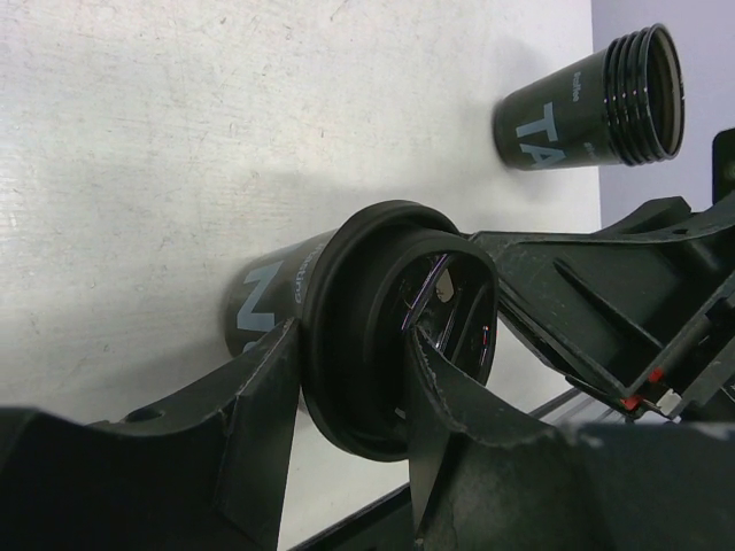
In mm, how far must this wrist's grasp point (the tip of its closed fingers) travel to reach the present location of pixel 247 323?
59

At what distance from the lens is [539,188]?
0.420m

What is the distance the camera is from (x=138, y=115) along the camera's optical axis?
0.616ft

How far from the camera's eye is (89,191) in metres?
0.176

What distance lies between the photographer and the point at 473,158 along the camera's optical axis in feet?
1.147

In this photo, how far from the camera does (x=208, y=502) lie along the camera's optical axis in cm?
6.4

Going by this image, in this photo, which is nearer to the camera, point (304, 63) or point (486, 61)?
point (304, 63)

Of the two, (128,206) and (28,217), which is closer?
(28,217)

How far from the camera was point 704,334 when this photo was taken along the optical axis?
17.3 centimetres

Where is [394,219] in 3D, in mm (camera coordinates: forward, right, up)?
(153, 10, 20)

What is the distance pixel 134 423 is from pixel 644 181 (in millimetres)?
628

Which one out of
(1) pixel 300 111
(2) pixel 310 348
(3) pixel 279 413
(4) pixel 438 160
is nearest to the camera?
(3) pixel 279 413

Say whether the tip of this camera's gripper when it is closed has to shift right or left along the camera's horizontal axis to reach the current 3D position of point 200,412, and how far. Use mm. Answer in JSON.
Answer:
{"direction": "left", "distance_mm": 22}

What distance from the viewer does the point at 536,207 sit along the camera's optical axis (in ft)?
1.371

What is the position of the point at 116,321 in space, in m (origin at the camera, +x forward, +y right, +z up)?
(0.182, -0.101, -0.017)

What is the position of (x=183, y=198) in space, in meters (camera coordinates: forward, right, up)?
(0.201, -0.081, 0.037)

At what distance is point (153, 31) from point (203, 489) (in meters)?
0.200

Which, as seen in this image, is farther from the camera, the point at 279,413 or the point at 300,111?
the point at 300,111

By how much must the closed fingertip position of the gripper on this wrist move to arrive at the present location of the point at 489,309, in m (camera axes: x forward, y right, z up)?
(0.015, 0.050, 0.007)

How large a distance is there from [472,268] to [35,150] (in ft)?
0.540

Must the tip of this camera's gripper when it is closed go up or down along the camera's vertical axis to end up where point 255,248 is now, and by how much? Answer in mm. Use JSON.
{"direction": "up", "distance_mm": 33}

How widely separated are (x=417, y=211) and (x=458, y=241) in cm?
1.9

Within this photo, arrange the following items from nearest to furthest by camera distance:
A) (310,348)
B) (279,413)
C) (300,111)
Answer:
(279,413) → (310,348) → (300,111)

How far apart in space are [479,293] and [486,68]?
0.274 metres

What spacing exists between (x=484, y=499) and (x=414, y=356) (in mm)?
59

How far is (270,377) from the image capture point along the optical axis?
10.1 cm

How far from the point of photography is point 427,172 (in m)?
0.312
